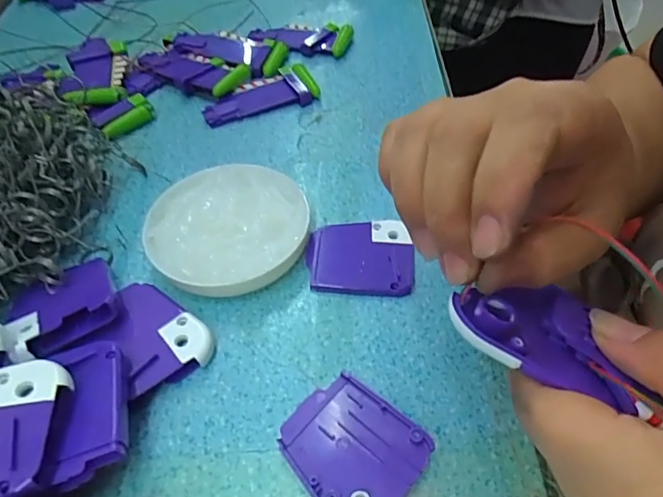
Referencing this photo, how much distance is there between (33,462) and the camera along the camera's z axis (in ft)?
0.586

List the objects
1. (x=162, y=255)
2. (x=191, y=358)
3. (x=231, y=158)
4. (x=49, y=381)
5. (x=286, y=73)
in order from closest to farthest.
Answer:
(x=49, y=381) < (x=191, y=358) < (x=162, y=255) < (x=231, y=158) < (x=286, y=73)

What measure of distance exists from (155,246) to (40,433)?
4.40 inches

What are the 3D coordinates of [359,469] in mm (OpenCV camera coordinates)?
(12, 95, 204)

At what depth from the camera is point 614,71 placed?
315 millimetres

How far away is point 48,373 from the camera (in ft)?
0.663

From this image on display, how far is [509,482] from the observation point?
20.1 centimetres

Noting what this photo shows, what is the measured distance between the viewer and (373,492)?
19.6 centimetres

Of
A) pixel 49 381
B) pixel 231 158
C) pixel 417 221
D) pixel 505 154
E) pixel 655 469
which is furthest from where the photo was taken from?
pixel 231 158

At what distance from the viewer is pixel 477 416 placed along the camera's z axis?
0.219m

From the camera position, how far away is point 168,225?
0.279 meters

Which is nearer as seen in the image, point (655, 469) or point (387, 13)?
point (655, 469)

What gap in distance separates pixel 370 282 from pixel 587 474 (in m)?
0.159

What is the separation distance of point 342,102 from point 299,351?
21.6 centimetres

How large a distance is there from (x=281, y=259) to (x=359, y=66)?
22.7cm

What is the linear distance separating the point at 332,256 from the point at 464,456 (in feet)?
0.411

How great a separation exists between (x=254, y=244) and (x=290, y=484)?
0.404ft

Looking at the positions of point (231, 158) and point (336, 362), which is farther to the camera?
point (231, 158)

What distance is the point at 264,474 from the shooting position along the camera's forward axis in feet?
0.689

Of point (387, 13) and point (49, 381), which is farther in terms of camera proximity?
point (387, 13)

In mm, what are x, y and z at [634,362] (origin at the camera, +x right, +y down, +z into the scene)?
(90, 34, 138)

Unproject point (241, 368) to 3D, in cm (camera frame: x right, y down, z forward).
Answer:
(-4.4, 6.0, 24.2)

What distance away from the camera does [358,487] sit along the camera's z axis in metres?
0.198
